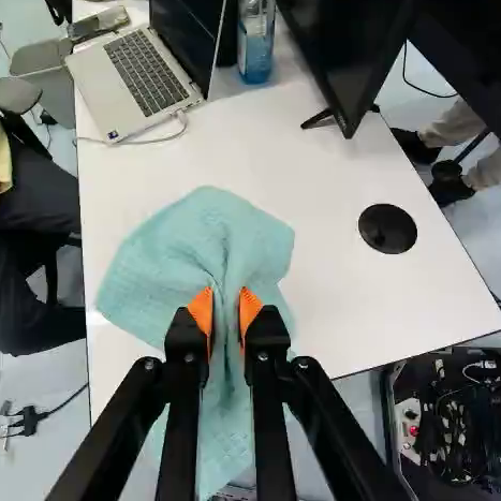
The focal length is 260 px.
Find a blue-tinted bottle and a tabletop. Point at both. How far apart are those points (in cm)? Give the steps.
Blue-tinted bottle: at (255, 34), depth ≈ 46.5 cm
Tabletop: at (333, 320), depth ≈ 36.5 cm
Offset across the image ≈ 50.4 cm
Depth offset = 46.5 - 36.5 = 10.0 cm
Total distance = sqrt(offset across the image^2 + depth offset^2) = sqrt(50.4^2 + 10.0^2) = 51.4 cm
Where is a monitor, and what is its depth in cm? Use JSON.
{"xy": [353, 41], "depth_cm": 35.9}
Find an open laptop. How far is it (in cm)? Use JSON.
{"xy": [132, 74], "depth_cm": 56.8}
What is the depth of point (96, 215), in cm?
46.4
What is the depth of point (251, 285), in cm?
20.3
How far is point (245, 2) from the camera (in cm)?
43.8
